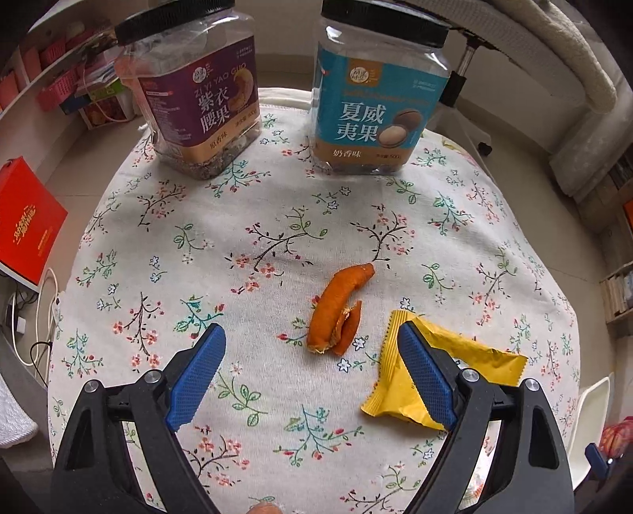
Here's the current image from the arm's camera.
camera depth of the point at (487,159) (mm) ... 707
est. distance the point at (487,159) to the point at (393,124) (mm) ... 881
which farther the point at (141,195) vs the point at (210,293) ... point at (141,195)
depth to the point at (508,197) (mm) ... 632
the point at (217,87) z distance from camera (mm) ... 137
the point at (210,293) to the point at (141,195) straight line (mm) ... 131
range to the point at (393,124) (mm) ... 159
